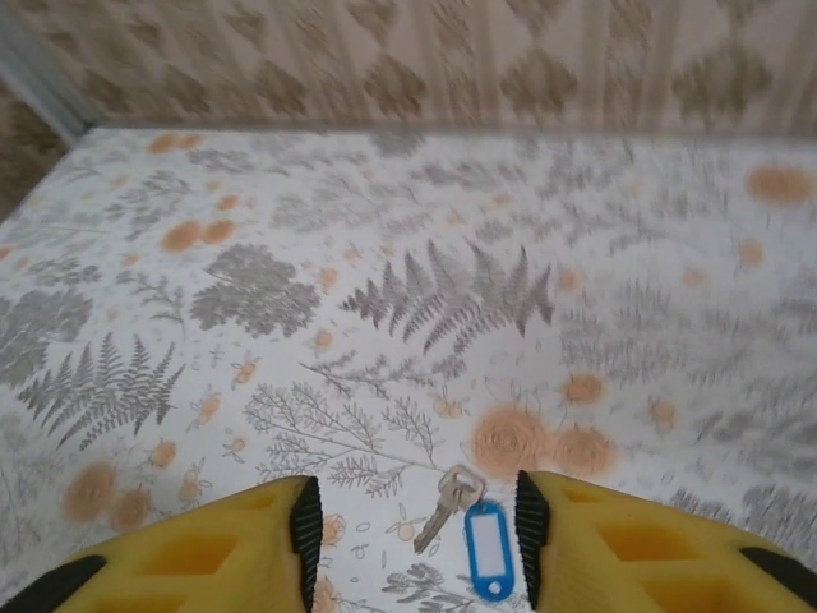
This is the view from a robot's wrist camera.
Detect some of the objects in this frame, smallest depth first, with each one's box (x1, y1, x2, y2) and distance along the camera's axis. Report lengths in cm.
1. key with blue tag: [465, 499, 514, 602]; 27.0 cm
2. key with blue tag: [414, 465, 485, 554]; 28.8 cm

